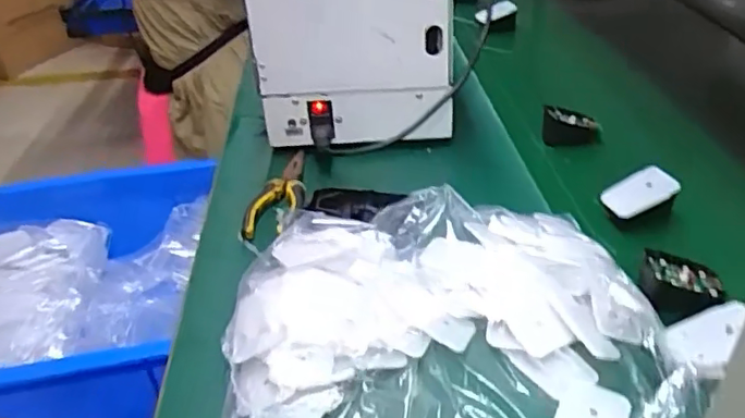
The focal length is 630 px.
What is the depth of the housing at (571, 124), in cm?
77.2
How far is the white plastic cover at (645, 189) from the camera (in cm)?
62.6
